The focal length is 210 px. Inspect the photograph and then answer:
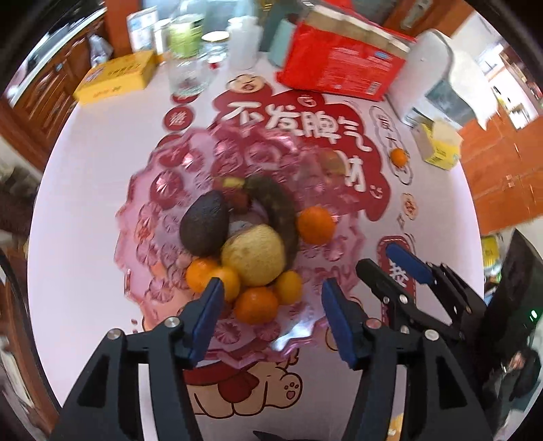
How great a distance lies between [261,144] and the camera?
0.824 ft

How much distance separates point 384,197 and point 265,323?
0.299 m

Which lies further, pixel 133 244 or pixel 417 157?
pixel 417 157

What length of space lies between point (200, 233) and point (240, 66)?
1.246 feet

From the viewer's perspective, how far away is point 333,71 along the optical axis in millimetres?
309

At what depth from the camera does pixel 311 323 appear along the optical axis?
20.5 cm

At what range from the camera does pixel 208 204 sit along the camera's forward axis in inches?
8.71

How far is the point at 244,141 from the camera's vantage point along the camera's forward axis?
247 millimetres

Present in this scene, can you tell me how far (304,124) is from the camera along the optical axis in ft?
1.118

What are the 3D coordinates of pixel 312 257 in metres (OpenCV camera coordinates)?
(0.052, 0.035, 0.257)

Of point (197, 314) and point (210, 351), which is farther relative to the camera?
point (210, 351)

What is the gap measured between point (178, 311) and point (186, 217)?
0.335 feet

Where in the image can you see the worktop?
[85,203]

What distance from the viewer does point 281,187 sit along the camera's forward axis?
255 mm

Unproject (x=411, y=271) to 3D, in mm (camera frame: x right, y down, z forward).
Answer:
(133, 39, 162)

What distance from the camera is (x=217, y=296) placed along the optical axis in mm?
112

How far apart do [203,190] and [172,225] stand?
0.194ft

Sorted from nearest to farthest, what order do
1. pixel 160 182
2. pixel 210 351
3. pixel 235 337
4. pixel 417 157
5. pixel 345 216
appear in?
pixel 210 351 < pixel 235 337 < pixel 160 182 < pixel 345 216 < pixel 417 157

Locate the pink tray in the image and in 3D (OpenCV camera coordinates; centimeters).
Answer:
(288, 342), at (1.9, 11.5, 19.2)
